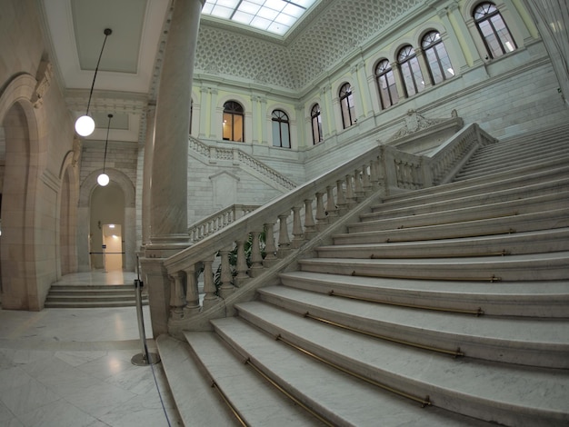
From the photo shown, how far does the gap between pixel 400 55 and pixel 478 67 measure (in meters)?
4.32

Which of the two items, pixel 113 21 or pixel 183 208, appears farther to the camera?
pixel 113 21

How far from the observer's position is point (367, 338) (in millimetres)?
1895

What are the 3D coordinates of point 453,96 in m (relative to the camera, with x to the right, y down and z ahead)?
(7.65, -5.30, 11.72)

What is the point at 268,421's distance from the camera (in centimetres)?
141

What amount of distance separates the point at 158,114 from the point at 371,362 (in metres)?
3.94

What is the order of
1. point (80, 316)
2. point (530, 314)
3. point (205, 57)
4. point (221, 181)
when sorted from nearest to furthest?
point (530, 314), point (80, 316), point (221, 181), point (205, 57)

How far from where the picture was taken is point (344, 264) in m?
3.05

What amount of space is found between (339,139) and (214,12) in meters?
10.6

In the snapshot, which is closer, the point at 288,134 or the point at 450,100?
the point at 450,100

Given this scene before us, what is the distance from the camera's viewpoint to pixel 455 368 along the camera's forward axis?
1.38m

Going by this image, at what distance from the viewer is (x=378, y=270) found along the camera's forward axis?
2.72 metres

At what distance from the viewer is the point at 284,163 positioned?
18219 millimetres

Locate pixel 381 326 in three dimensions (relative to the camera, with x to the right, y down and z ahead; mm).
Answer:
(701, 819, 1870)

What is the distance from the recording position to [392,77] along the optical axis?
14.4 m

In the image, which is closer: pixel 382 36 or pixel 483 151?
pixel 483 151

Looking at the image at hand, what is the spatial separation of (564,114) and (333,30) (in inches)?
500

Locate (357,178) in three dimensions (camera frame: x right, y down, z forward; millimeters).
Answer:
(1378, -659, 4867)

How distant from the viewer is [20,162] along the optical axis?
5.70m

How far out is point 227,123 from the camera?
17.5m

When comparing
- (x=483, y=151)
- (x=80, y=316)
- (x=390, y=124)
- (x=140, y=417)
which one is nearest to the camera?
(x=140, y=417)

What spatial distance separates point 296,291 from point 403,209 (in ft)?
7.15

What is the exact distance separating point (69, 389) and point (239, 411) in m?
1.84
